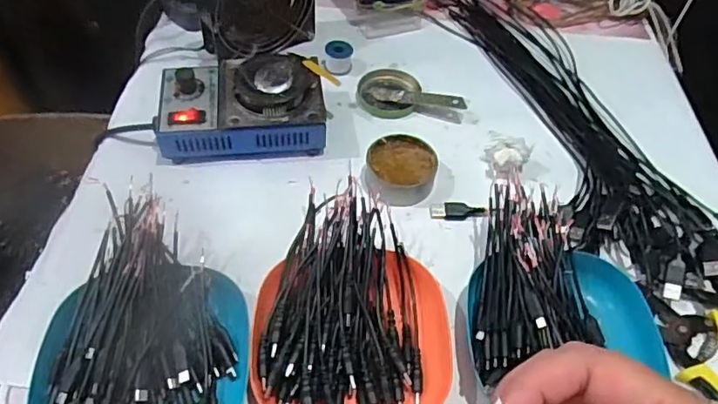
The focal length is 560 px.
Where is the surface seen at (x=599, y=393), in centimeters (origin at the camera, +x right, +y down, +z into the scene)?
(8.7, 7.0, 20.5)

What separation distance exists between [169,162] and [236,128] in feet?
0.251

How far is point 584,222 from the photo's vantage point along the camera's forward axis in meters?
0.495

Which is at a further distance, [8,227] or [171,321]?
[8,227]

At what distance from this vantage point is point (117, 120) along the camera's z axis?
56.0 cm

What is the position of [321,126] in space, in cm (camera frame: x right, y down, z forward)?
(-3.4, -6.9, 51.8)

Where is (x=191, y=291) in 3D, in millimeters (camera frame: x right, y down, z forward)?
(-123, 66, 414)

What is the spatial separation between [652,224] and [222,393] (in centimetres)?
38.4

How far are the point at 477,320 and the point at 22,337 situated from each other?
1.108 ft

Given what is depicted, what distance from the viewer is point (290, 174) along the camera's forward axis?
0.528m

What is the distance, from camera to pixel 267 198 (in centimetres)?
51.2

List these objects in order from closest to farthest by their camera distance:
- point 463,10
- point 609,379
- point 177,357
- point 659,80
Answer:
1. point 609,379
2. point 177,357
3. point 659,80
4. point 463,10

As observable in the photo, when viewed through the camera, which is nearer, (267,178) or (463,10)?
(267,178)

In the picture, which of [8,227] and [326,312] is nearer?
[326,312]

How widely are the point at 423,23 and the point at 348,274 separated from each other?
37.5 cm

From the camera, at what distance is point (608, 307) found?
439mm

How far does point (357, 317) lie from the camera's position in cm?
41.1

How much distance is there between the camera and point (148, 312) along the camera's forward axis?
1.309ft

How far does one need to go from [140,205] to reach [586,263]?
355 millimetres

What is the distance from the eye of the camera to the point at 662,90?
0.613 meters

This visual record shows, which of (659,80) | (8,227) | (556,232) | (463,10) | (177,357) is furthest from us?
(8,227)

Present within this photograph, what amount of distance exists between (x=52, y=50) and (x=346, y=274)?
67.9cm

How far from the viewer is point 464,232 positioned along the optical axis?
1.623 ft
